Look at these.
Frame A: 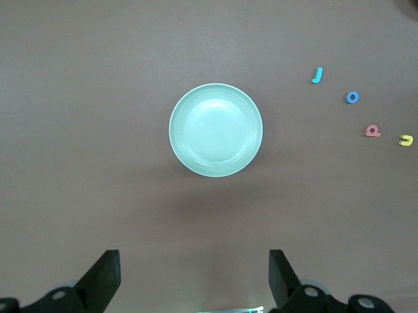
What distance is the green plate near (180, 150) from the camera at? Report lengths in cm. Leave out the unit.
54.5
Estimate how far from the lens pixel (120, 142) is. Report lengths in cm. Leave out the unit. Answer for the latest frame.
55.9
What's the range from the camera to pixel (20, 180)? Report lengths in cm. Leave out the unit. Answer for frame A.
57.5
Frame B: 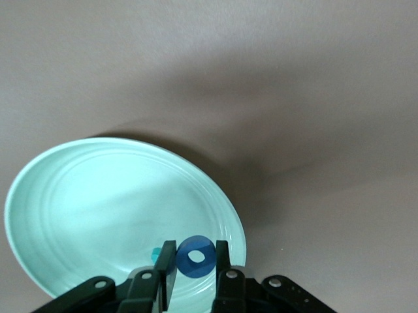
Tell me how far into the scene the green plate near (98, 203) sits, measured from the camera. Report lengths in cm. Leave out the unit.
21.3
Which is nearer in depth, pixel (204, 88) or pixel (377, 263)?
pixel (204, 88)
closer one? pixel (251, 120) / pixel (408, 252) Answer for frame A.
pixel (251, 120)
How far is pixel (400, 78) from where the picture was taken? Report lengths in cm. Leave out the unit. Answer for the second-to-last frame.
53.5
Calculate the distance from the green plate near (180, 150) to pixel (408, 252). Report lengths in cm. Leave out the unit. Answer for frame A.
61.5
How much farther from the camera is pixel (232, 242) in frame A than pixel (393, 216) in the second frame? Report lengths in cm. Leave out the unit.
40.1
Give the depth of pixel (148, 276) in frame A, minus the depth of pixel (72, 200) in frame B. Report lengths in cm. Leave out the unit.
41.7
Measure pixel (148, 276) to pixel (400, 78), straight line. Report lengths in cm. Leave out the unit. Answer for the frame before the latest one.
73.6
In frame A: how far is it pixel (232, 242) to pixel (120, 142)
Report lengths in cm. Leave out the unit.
35.2
